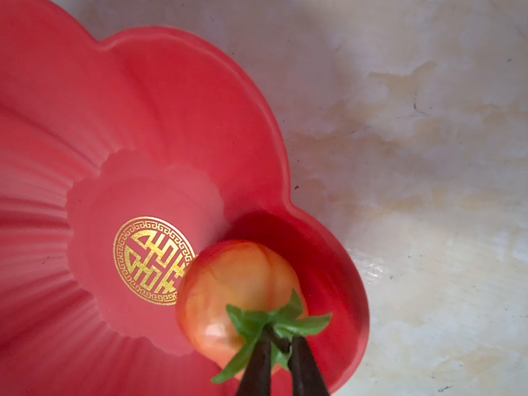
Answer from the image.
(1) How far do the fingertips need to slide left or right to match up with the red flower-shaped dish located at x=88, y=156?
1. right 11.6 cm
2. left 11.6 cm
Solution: 2. left 11.6 cm
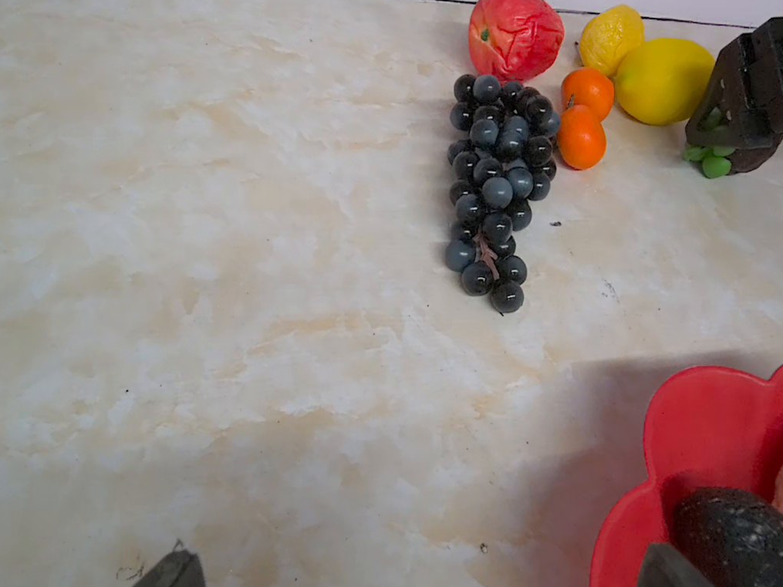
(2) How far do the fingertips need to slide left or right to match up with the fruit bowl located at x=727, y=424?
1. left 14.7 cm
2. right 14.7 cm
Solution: 2. right 14.7 cm
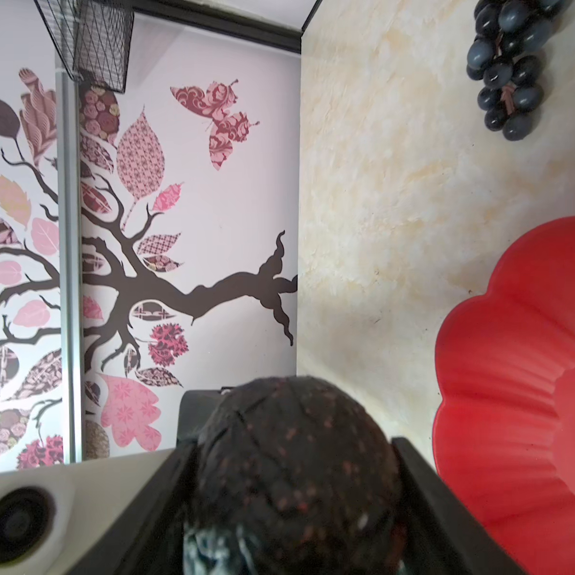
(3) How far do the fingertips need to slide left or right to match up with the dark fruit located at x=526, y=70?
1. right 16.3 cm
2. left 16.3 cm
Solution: 1. right 16.3 cm
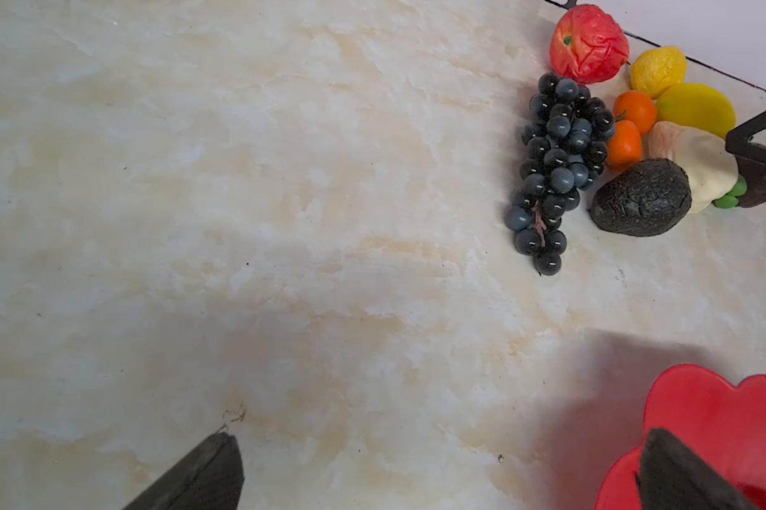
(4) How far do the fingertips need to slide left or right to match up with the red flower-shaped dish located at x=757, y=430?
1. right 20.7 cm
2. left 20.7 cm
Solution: 1. right 20.7 cm
